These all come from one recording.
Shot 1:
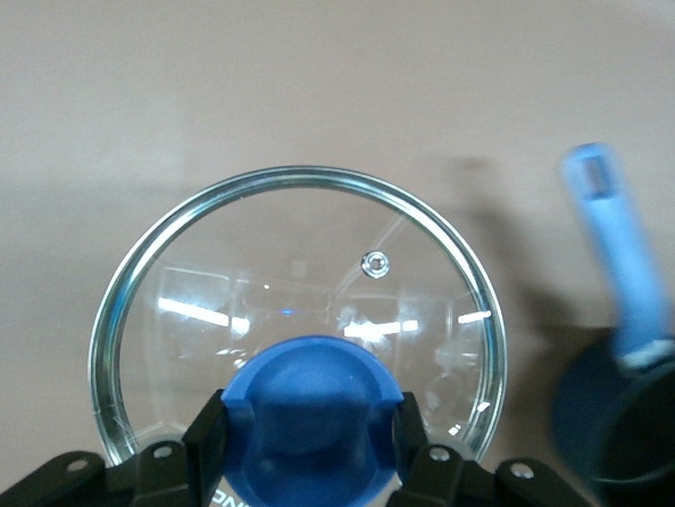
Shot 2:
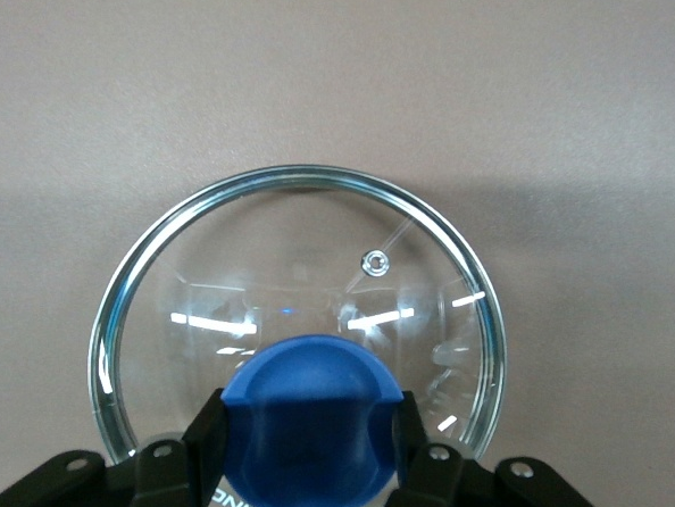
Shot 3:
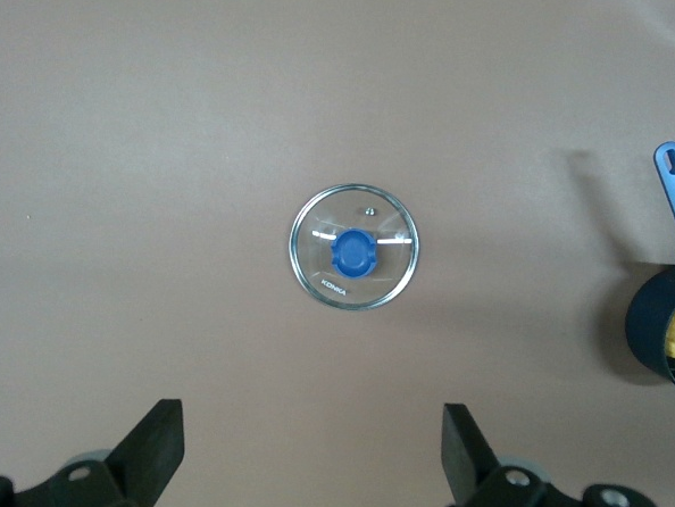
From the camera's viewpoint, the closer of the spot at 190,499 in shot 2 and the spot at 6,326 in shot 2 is the spot at 190,499 in shot 2.
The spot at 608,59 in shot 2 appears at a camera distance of 0.203 m.
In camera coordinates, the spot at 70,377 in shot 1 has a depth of 0.392 m.
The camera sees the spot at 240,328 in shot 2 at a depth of 0.209 m.
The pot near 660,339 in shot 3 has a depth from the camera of 0.527 m.
